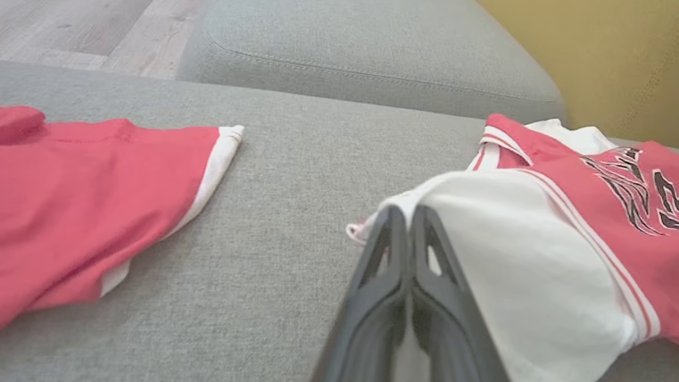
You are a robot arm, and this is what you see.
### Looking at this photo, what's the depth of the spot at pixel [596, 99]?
Roughly 0.626 meters.

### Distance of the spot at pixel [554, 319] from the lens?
Roughly 0.132 meters.

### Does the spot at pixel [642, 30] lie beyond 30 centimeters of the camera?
Yep.

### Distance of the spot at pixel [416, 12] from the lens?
Roughly 0.679 meters.

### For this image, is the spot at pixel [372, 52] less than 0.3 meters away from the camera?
Nope.

